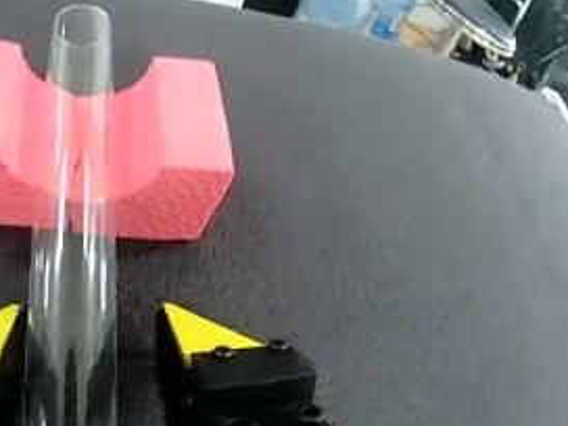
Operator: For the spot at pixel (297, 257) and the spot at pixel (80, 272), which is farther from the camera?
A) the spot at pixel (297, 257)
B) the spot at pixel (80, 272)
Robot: A) the spot at pixel (297, 257)
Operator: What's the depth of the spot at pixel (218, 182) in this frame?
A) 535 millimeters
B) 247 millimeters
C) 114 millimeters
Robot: C) 114 millimeters
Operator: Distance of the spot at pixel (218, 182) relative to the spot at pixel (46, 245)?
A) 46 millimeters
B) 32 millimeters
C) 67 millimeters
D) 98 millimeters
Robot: A) 46 millimeters
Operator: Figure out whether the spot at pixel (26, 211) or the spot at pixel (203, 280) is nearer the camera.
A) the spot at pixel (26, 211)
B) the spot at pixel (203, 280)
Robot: A) the spot at pixel (26, 211)
